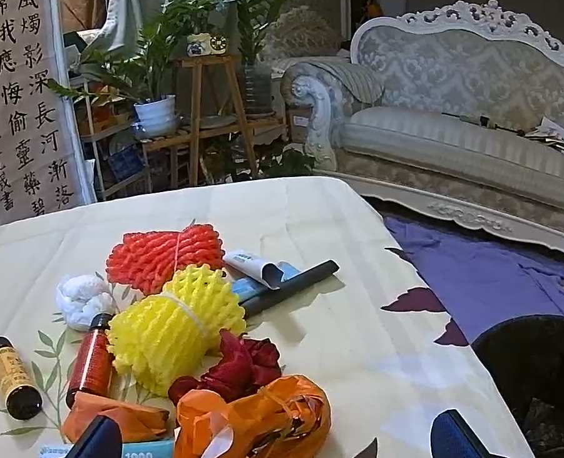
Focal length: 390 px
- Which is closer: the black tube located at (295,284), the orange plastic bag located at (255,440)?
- The orange plastic bag
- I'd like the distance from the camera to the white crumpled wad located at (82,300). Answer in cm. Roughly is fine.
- 23 centimetres
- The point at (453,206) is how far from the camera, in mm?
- 1563 millimetres
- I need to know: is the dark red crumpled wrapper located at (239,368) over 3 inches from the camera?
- Yes
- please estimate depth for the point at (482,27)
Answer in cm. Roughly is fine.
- 182 centimetres
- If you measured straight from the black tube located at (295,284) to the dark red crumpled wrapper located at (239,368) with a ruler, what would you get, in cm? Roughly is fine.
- 9 centimetres
